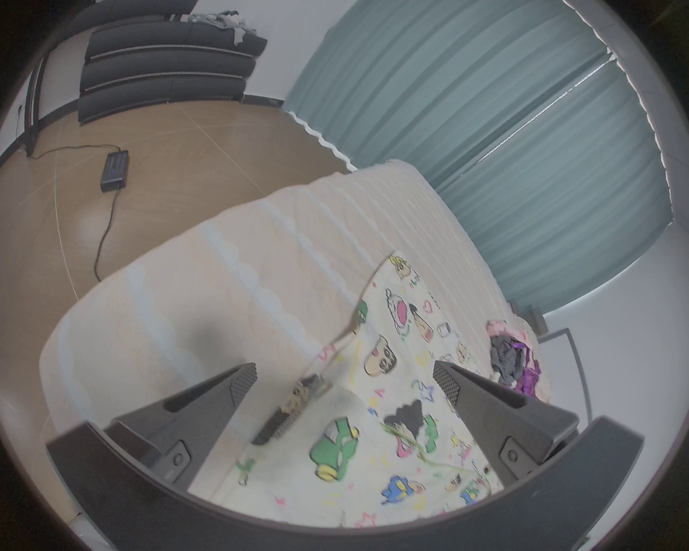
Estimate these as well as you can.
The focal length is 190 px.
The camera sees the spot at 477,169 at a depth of 1.066 m.
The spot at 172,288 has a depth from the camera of 0.102 m.
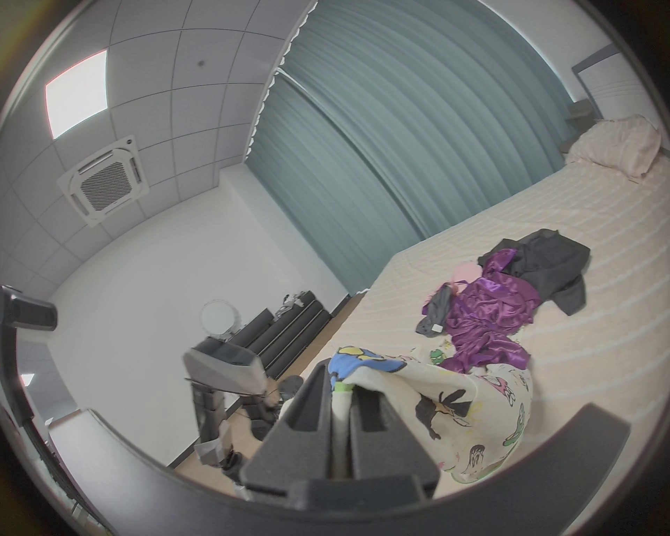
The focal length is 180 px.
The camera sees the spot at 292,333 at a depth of 2.267 m.
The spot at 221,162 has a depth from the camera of 2.268 m.
